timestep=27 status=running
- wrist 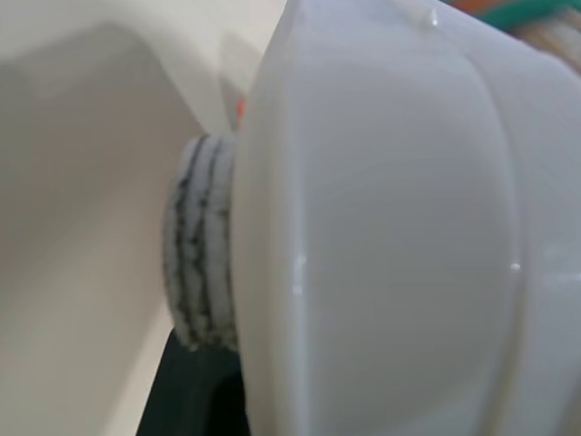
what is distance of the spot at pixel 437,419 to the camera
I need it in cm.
6.7

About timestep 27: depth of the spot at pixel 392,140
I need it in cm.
6.9

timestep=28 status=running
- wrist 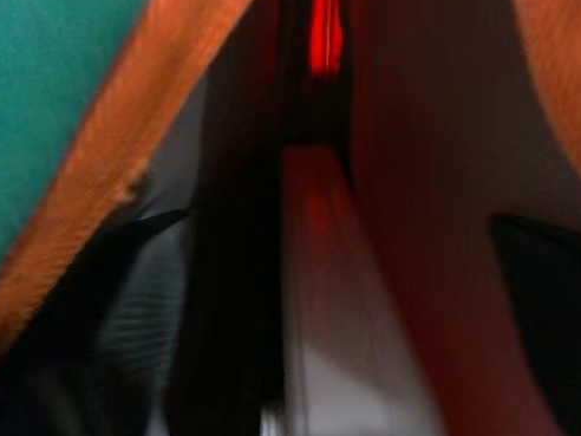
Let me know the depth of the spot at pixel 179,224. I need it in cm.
9.7

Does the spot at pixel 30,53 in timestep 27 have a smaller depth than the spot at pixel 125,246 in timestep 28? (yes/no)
No.

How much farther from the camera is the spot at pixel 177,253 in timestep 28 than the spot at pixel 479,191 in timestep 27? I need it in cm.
2.1

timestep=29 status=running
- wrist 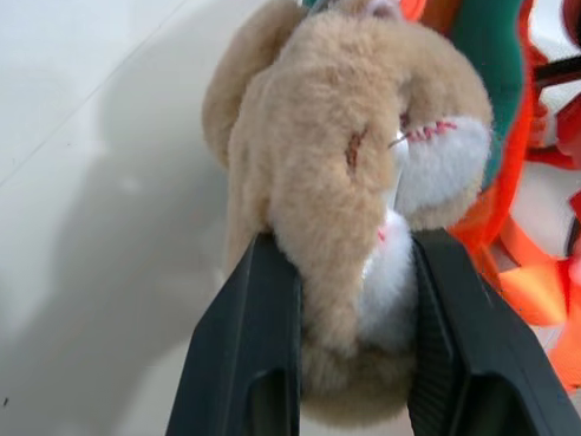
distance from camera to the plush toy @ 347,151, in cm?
7.2

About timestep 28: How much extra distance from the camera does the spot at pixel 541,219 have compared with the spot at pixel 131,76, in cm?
3.3

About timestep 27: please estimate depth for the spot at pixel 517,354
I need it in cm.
6.5

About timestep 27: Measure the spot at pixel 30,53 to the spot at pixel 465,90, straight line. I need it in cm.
14.1

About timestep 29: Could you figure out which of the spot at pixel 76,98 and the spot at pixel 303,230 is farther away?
spot at pixel 76,98

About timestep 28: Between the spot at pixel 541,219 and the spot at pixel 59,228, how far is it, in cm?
9.0

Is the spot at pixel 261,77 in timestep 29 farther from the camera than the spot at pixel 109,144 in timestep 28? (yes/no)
Yes.

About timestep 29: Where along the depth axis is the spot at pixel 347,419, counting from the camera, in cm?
7.4

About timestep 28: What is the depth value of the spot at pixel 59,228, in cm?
6.6

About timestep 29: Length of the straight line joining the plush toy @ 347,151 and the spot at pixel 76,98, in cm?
24.4

